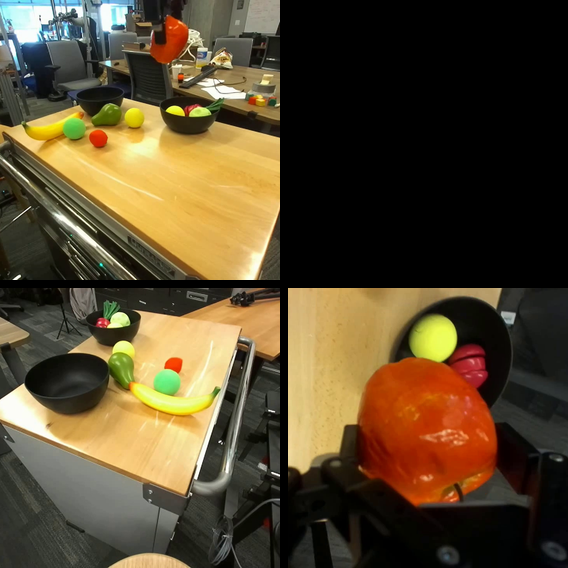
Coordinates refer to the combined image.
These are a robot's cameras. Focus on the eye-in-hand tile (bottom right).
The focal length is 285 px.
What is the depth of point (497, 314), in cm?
35.3
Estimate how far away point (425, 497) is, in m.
0.140
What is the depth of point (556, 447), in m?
1.826
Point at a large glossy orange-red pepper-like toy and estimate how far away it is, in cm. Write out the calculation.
Position in the image: (428, 416)
Edges: (360, 433), (495, 427)
Size in the image = √((495 - 360)² + (433 - 427)²) = 135 px
True size ≈ 6.7 cm
Depth = focal length × true size / size in the image = 285 × 6.7 / 135 = 14.1 cm
